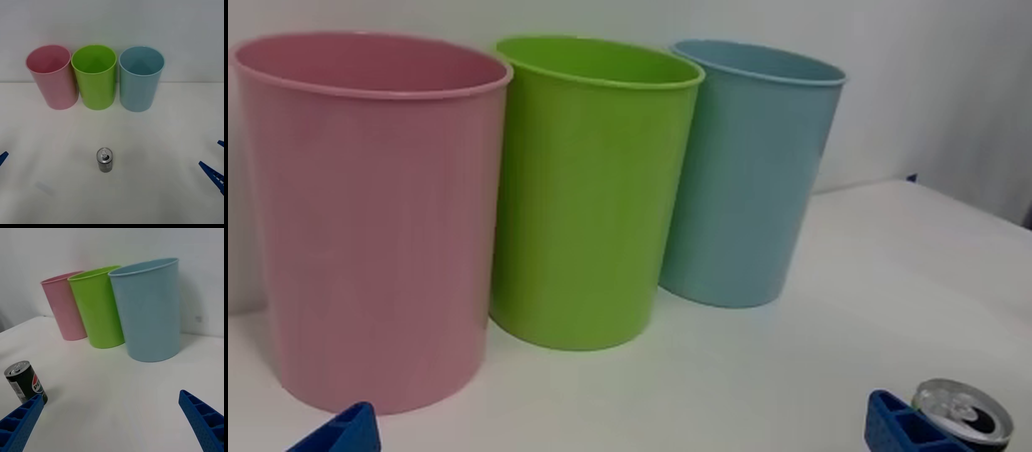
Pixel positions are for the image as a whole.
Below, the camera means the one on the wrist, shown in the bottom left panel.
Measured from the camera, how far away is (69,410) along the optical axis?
1.238ft

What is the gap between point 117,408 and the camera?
354mm

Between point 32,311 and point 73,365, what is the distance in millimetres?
777

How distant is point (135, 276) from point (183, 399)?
291 mm

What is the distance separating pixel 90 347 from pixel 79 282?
21.6 centimetres

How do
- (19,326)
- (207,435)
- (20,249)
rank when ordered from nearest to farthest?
(207,435)
(20,249)
(19,326)

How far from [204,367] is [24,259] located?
93.7cm

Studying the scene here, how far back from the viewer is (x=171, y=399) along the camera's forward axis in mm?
345

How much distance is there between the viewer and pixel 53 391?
44.3 centimetres

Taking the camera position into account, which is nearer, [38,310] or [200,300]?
[200,300]

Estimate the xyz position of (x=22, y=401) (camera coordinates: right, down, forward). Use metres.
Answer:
(-0.192, 0.131, 0.384)

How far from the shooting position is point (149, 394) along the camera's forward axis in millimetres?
368

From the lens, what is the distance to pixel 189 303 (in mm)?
516

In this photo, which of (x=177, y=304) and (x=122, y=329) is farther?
(x=122, y=329)

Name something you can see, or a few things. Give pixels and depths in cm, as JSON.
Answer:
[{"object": "can", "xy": [25, 381], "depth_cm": 36.3}]

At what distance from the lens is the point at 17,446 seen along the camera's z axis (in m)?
0.091

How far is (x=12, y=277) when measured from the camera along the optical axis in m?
1.090

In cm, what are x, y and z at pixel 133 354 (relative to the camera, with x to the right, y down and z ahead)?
(5.6, 3.9, 48.7)
